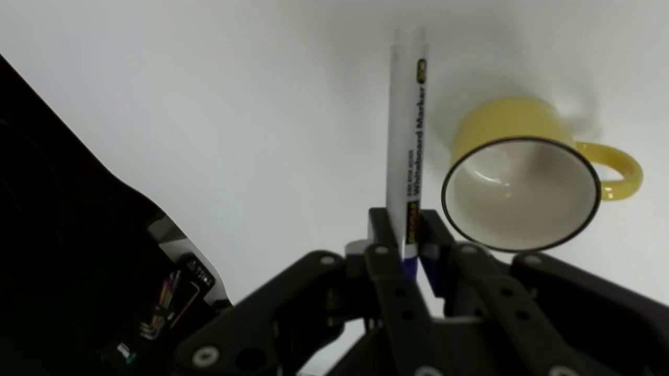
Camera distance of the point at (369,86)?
334 mm
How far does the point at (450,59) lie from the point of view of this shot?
302 mm
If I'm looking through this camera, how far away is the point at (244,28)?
338 mm
